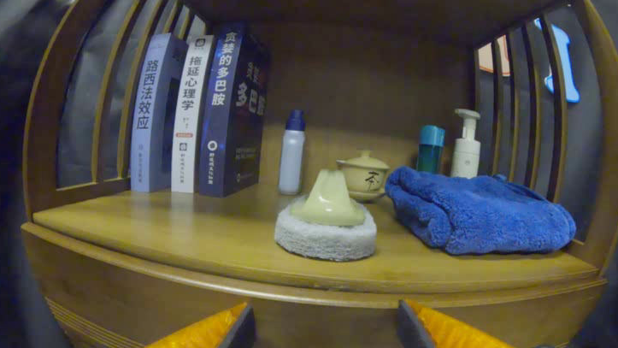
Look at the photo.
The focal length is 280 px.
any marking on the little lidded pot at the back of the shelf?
Yes, it has dark Chinese-style characters on its side.

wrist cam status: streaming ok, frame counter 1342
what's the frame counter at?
1342

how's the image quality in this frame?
a bit soft and grainy, wide-angle distortion

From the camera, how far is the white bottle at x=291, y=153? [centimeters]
approximately 39.5 centimeters

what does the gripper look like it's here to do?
It seems to be tidying or picking up items on a wooden shelf, though nothing is held yet.

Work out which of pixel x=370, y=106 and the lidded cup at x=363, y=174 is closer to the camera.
the lidded cup at x=363, y=174

